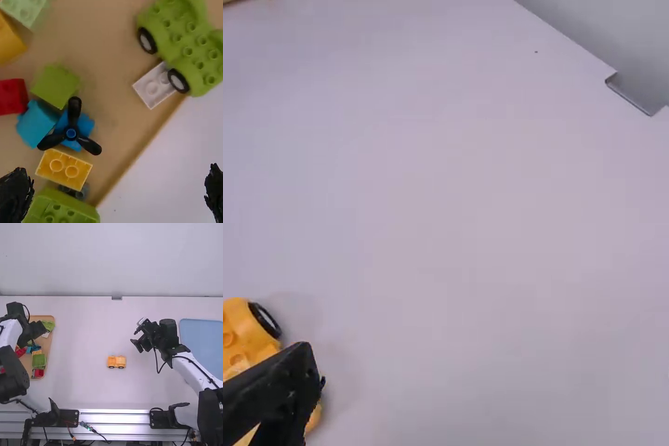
**Question:** Can you confirm the wheeled car at x=230, y=339 lies to the right of the end effector?
A. Yes
B. No
**Answer:** B

**Question:** In the approach direction, what's the distance between the fingertips and the wheeled car at x=230, y=339?
A. 125 mm
B. 83 mm
C. 55 mm
**Answer:** B

